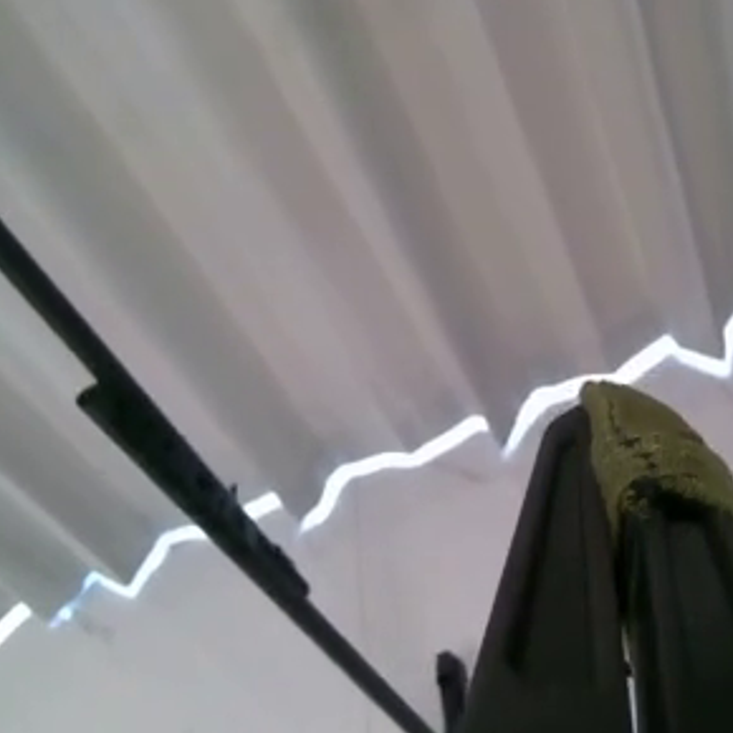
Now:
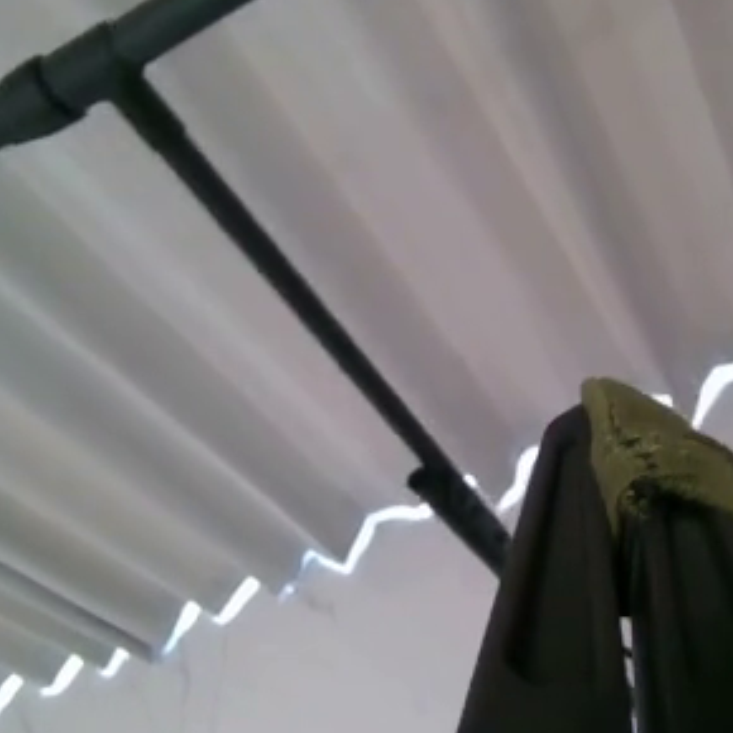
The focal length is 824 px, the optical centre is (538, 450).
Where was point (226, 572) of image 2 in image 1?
out of view
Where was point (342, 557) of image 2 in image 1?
[127, 580]
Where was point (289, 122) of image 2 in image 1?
[63, 75]
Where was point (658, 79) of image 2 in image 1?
[462, 73]
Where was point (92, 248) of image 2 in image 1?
out of view
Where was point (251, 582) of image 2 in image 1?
[21, 609]
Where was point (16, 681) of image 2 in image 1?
out of view
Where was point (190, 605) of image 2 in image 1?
out of view
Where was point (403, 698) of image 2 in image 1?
[173, 731]
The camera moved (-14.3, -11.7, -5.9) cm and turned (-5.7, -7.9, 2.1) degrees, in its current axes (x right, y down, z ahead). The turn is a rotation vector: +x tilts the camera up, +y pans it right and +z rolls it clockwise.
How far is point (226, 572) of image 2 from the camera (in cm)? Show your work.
Match in image 1: out of view, so can't triangulate
Estimated depth ~ 178.0 cm
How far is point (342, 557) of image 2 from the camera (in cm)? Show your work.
Match in image 1: (127, 580)
Lens distortion: small
With the camera's turn undone = (127, 580) rotated by (5.7, 7.9, -2.1) degrees = (267, 504)
Shift in x = 267 - 342 = -75 px
Pixels from centre = 267 - 538 = -271 px
Depth = (focal length * move right - pixels from centre * move ahead) / shift = (824 * (-14.3) - (-271) * (-5.9)) / (-75) = (-11783.2 - 1598.9) / (-75) = -13382.1 / (-75) = 178.4 cm
